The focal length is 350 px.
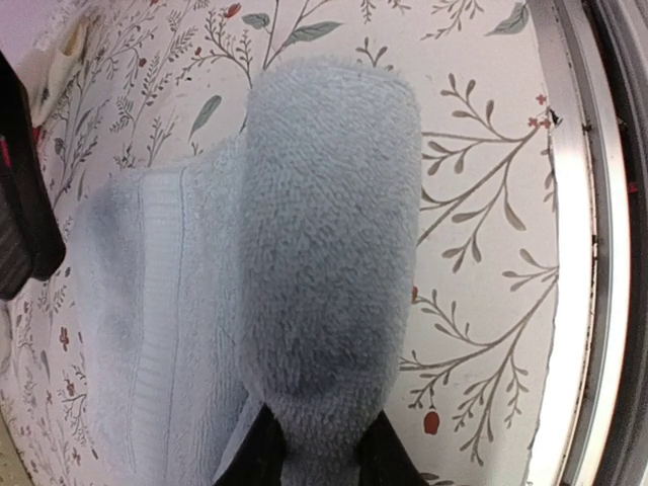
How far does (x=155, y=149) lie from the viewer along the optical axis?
0.174 m

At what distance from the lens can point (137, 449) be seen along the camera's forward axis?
0.463ft

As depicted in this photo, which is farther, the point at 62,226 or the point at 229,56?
the point at 62,226

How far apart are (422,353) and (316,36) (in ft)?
0.465

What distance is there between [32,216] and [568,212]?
0.183 meters

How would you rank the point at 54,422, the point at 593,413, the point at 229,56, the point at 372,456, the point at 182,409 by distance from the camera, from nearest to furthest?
1. the point at 372,456
2. the point at 593,413
3. the point at 182,409
4. the point at 229,56
5. the point at 54,422

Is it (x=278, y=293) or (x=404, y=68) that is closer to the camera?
(x=278, y=293)

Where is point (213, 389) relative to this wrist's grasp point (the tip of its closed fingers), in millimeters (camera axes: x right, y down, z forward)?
(-43, 8, 30)

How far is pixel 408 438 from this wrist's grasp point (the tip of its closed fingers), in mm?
35

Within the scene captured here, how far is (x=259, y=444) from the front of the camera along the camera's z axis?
0.065 metres

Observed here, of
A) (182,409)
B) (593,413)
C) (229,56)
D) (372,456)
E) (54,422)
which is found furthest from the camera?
(54,422)

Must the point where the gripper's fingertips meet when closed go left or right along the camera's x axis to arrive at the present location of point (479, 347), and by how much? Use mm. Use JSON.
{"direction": "right", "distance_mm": 51}

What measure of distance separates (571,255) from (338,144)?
8.7 cm

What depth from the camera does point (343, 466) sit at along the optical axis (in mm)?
61

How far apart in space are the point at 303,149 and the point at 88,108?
0.249 metres

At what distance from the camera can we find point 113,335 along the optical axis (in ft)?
0.510

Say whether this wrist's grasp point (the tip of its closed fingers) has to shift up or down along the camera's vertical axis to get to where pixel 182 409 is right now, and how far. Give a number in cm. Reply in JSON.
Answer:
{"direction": "down", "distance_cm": 2.3}

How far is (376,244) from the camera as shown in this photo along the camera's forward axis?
0.076 meters

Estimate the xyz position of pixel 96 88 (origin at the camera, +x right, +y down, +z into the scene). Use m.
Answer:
(-0.184, -0.123, 0.224)

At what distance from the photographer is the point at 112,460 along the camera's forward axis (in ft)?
0.510

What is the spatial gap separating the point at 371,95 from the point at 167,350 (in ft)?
0.427

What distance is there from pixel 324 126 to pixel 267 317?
47 mm

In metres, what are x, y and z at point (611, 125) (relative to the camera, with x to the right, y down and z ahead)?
(0.116, -0.045, 0.099)

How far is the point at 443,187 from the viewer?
0.366 ft

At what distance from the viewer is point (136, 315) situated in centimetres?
14.9

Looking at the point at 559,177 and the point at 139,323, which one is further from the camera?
the point at 139,323

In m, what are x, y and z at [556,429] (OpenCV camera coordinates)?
(0.084, 0.068, 0.090)
